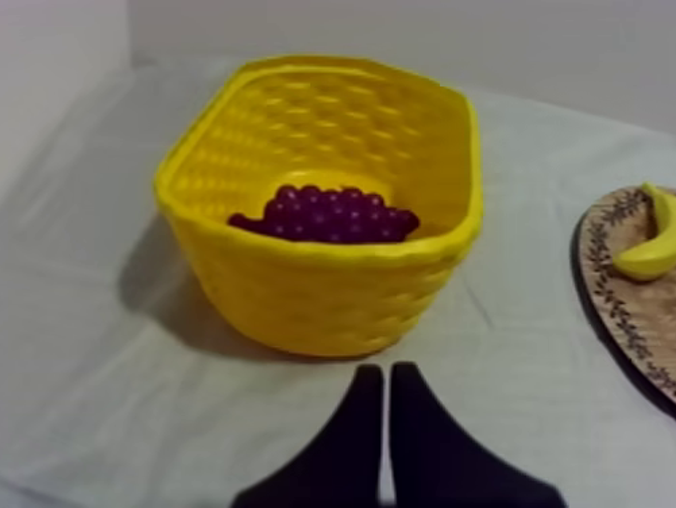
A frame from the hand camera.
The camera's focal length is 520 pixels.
From the camera, how far is the grapes at column 324, row 214 (m)?
0.376

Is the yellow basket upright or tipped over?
Upright

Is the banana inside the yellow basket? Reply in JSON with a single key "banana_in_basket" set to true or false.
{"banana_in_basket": false}

Compute the norm of the vector from the grapes at column 324, row 214 to the spot at column 173, row 239. Use m.
0.134

Which sits further from the lens, the spot at column 305, row 37 or the spot at column 344, row 273?
spot at column 305, row 37

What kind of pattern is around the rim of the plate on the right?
A dark leafy pattern

